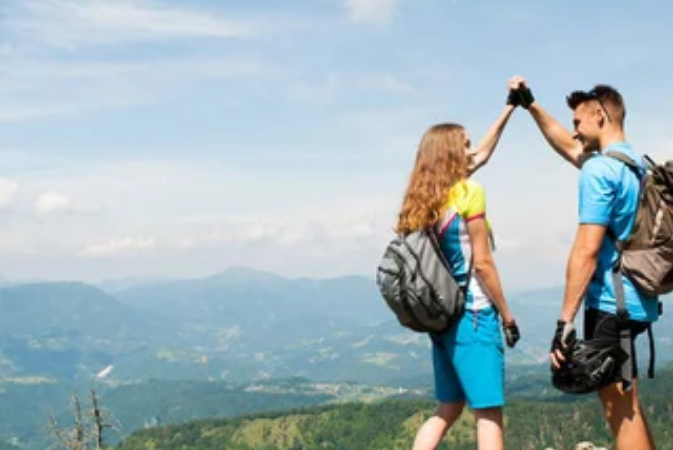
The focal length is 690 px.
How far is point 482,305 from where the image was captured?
518 centimetres

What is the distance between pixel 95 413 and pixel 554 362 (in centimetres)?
1664

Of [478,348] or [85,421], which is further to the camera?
[85,421]

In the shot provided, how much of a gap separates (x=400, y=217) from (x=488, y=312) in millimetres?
971

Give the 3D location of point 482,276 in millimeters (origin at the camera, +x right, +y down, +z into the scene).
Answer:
(1078, 384, 5112)

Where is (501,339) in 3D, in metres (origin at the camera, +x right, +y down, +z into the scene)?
(1.25, 0.87, 5.26)

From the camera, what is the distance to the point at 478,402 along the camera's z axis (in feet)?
16.9

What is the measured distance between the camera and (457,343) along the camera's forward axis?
5.25 meters

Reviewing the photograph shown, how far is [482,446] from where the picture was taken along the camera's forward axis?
503cm

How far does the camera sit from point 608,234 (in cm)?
537

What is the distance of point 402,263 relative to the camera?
515 cm

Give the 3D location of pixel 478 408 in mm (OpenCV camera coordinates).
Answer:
(1046, 1358, 5140)

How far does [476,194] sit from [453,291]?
0.76 metres

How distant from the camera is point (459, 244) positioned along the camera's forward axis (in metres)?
5.19

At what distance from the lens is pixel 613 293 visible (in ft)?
17.3

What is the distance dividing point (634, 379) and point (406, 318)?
1782mm

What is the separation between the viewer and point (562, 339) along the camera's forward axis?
4952mm

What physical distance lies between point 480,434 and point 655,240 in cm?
197

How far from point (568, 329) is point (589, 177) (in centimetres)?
114
